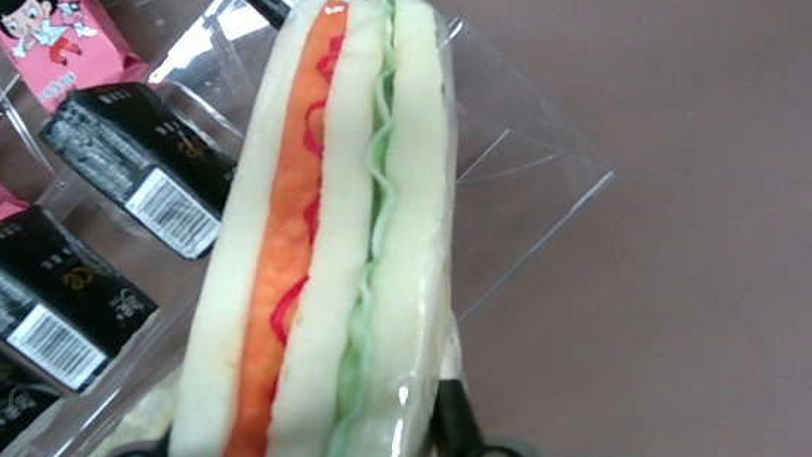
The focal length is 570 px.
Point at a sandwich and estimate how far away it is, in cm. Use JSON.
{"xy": [324, 321], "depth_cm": 11.7}
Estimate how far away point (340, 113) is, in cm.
14.2
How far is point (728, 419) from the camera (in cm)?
37.4
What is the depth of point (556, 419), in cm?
37.6
